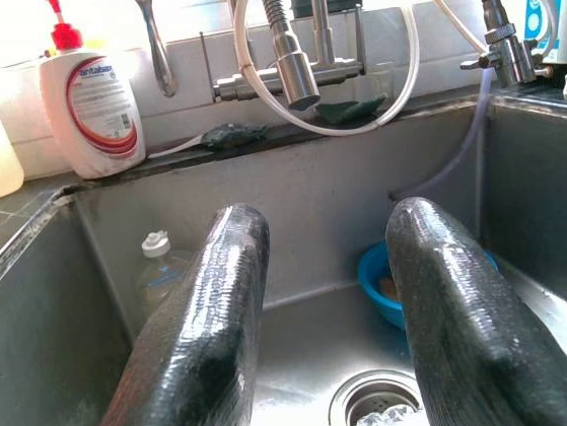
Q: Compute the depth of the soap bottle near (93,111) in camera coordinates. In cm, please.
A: 42.8 cm.
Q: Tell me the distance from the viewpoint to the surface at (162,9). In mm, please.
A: 475 mm.
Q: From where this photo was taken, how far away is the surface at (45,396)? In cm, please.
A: 30.9 cm.
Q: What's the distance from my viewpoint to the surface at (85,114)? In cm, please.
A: 42.5 cm.
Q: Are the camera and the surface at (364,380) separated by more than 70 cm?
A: No.
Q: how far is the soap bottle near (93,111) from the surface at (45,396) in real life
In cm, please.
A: 27.3 cm.
